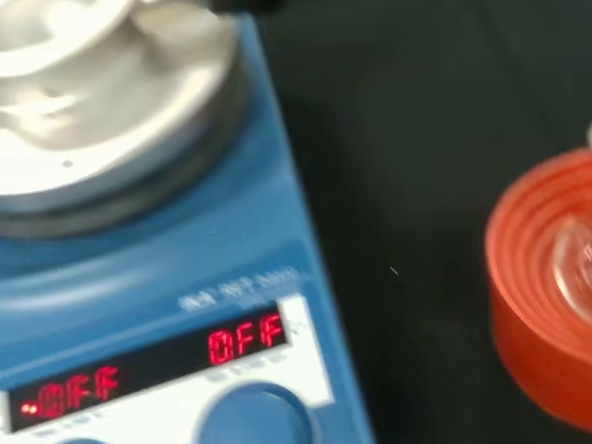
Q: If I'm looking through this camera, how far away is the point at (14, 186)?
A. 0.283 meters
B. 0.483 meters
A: A. 0.283 meters
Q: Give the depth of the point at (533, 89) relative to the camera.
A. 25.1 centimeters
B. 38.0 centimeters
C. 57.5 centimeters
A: B. 38.0 centimeters
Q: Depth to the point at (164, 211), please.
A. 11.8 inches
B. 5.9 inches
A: A. 11.8 inches
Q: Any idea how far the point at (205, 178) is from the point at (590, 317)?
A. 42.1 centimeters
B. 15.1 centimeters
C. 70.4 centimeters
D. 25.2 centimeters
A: B. 15.1 centimeters
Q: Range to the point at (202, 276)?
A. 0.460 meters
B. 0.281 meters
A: B. 0.281 meters
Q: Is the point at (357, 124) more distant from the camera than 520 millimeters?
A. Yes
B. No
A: B. No
